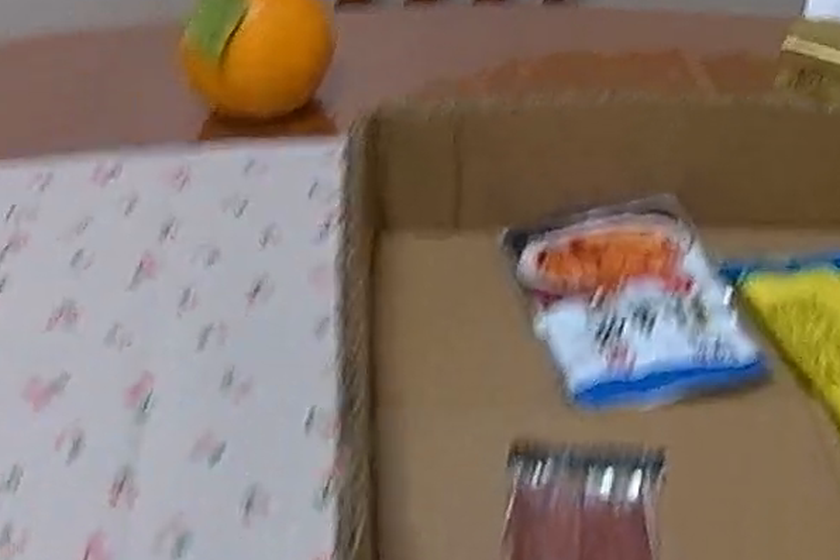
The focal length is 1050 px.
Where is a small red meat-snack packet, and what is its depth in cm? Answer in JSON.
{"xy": [575, 535], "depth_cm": 31.6}
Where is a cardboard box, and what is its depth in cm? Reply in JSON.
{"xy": [433, 161], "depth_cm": 40.4}
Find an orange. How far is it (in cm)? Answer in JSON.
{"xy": [257, 34], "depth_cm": 47.0}
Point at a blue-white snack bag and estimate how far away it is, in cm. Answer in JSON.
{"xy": [636, 309], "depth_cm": 38.2}
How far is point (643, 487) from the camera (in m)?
0.332
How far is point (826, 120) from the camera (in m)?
0.423
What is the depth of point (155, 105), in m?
0.519
